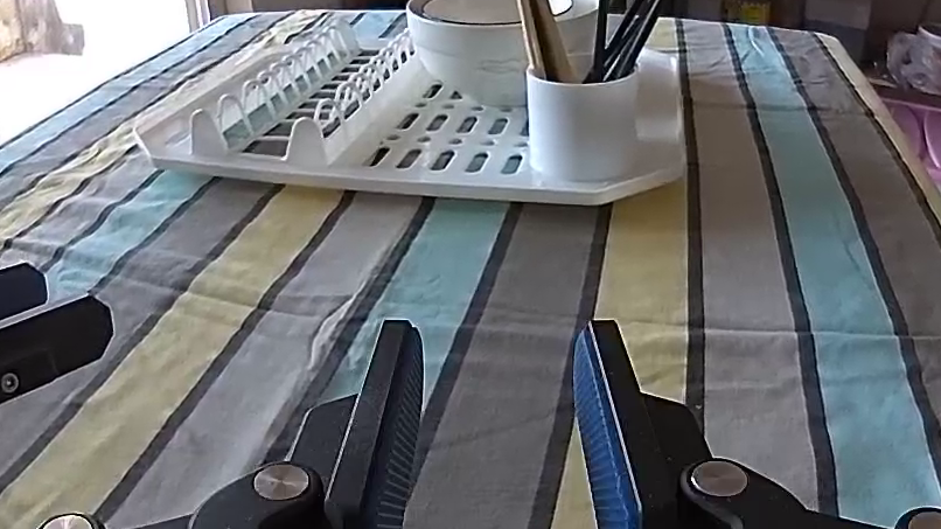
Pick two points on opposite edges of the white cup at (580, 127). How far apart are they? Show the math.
Real size ~ 6.4 cm
Opposite edges: (528, 128), (637, 126)
Size in pixels = sqrt((637 - 528)**2 + (128 - 126)**2) = 109 px
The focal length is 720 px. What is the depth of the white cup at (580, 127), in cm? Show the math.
Depth = focal length * real size / size in pixels = 720 * 6.4 / 109 = 42.3 cm
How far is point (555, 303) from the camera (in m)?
0.336
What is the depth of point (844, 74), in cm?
61.0
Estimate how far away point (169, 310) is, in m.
0.331
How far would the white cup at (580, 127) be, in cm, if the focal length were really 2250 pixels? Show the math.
Depth = focal length * real size / size in pixels = 2250 * 6.4 / 109 = 132.1 cm
